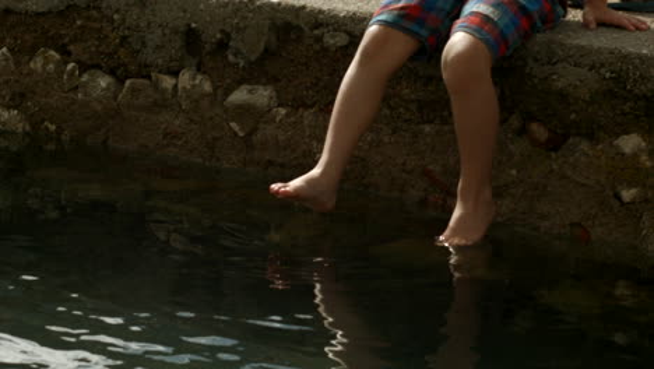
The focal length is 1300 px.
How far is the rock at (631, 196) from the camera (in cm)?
343.2
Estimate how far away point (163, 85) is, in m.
4.12
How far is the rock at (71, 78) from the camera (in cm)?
426.6
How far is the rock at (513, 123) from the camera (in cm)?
359.4
